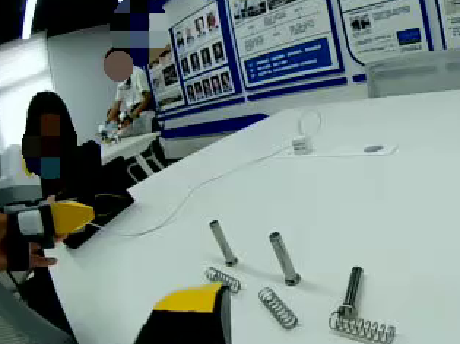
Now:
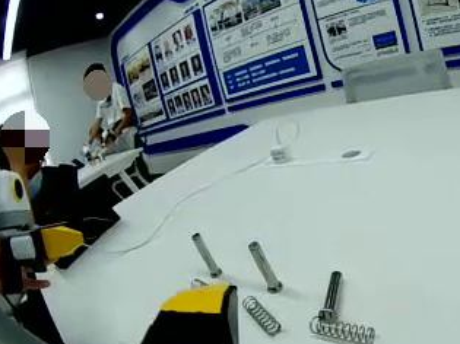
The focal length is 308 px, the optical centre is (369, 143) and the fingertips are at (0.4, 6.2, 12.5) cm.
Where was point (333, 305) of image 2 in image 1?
[353, 301]
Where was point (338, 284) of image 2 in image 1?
[358, 279]
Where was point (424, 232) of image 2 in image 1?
[445, 230]
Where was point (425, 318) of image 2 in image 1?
[444, 317]
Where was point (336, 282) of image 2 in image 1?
[357, 277]
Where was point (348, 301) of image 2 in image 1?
[367, 297]
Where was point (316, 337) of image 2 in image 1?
[334, 333]
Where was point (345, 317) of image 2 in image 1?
[364, 313]
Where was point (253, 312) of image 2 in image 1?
[269, 304]
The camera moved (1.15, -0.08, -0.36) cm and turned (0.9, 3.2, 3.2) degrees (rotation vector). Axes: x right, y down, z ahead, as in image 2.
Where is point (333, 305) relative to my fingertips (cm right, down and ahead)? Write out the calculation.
Match in image 1: (353, 301)
Lens distortion: too large to triangulate
Depth ≈ 23.5 cm
Right of the camera ≈ -3.0 cm
Down from the camera ≈ 13.8 cm
Offset = (right, down, depth) - fingertips = (-3.0, 13.8, 23.5) - (0.4, 6.2, 12.5) = (-3.4, 7.6, 11.0) cm
If I closed now, would that point be between the fingertips? no
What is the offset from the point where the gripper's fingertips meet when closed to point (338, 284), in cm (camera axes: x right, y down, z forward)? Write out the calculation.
Match in image 1: (358, 279)
Lens distortion: too large to triangulate
Depth ≈ 26.2 cm
Right of the camera ≈ -2.8 cm
Down from the camera ≈ 13.0 cm
Offset = (right, down, depth) - fingertips = (-2.8, 13.0, 26.2) - (0.4, 6.2, 12.5) = (-3.2, 6.8, 13.7) cm
If I closed now, would that point be between the fingertips? no
